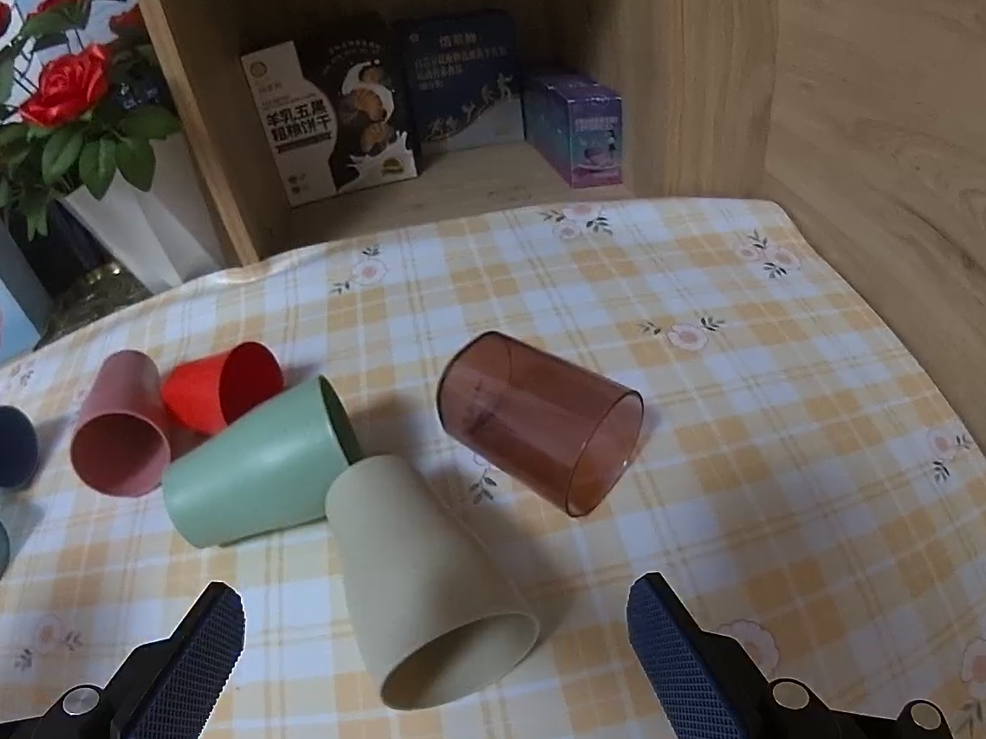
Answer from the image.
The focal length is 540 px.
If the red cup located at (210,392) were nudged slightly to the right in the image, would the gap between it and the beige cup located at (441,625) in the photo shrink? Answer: Yes
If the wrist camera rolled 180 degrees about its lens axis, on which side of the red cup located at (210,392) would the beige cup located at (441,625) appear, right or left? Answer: Left
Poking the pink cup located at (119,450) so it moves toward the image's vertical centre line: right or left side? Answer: Left
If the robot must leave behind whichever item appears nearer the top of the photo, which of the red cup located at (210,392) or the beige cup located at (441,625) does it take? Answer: The beige cup
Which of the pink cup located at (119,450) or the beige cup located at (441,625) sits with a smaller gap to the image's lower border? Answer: The beige cup
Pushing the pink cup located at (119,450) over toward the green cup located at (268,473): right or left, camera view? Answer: Right
